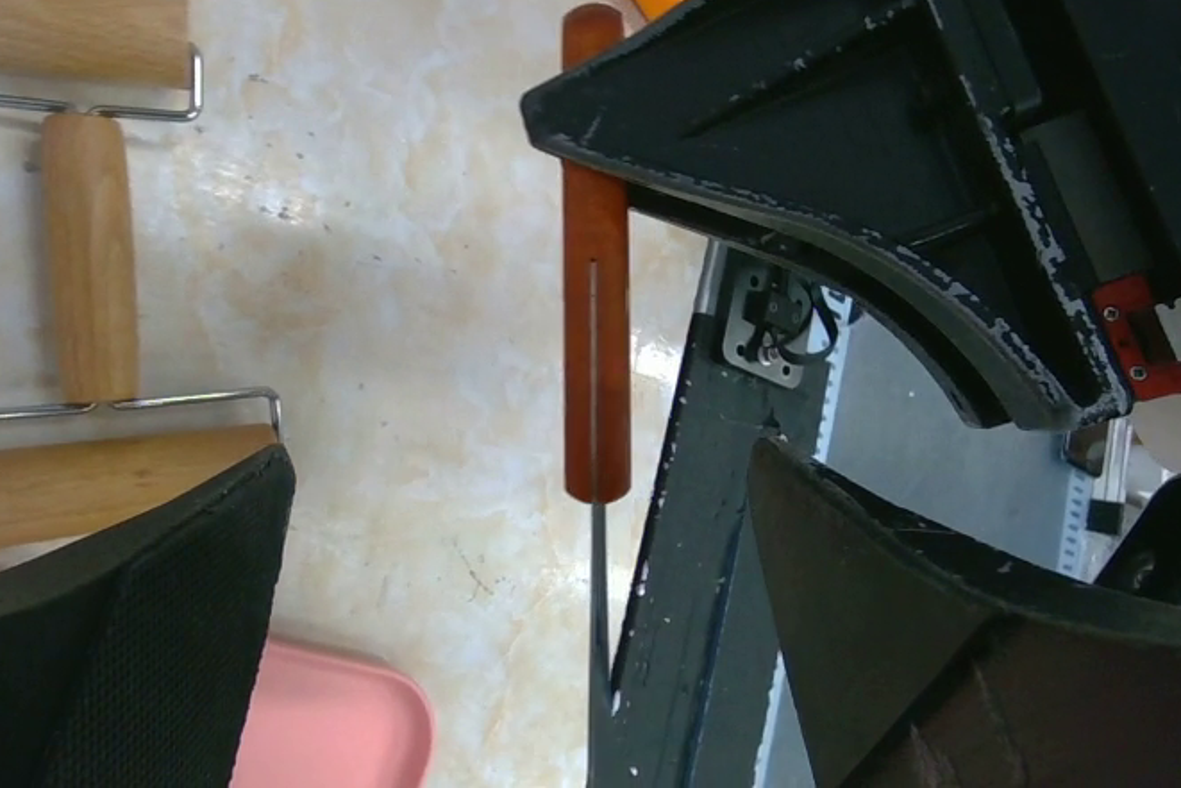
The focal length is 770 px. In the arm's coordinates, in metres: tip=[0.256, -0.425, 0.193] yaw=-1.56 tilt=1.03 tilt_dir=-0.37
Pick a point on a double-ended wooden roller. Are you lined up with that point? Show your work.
Double-ended wooden roller: at (47, 27)
Spot straight below the gripper: (285, 429)
Offset right in the picture ≈ -0.084 m
Offset up in the picture ≈ 0.123 m
Picture right, in the arm's axes = (cos(yaw), sin(yaw)) = (cos(-1.56), sin(-1.56)) = (0.011, -1.000)
Picture up, in the arm's axes = (-sin(yaw), cos(yaw)) = (1.000, 0.011)
Move = offset right * picture right + offset up * picture up = -0.084 * (0.011, -1.000) + 0.123 * (1.000, 0.011) = (0.122, 0.085) m
New position = tip + move = (0.256, -0.425) + (0.122, 0.085) = (0.378, -0.340) m
Length of the move = sqrt(0.122^2 + 0.085^2) = 0.149 m
Lined up (within 0.02 m)? 0.149 >= 0.02, so no
